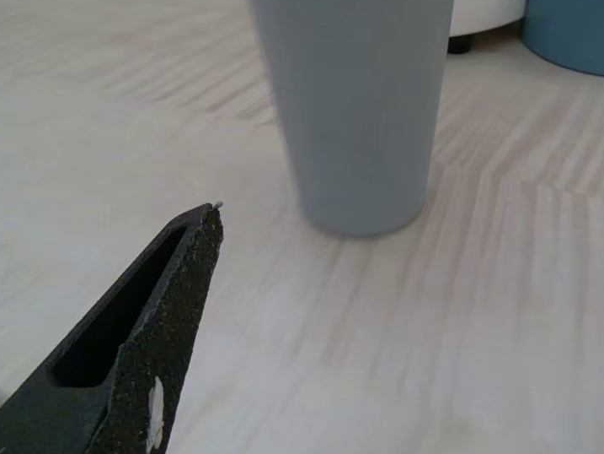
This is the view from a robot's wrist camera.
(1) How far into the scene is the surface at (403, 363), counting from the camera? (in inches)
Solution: Close to 8.1 in.
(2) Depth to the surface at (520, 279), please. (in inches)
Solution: The depth is 9.0 in.
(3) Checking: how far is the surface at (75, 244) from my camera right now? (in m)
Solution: Roughly 0.286 m.
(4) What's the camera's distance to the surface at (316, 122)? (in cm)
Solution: Roughly 22.2 cm from the viewpoint.
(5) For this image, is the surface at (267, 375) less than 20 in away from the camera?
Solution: Yes
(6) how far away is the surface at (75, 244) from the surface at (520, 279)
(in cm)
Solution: ~21.4 cm
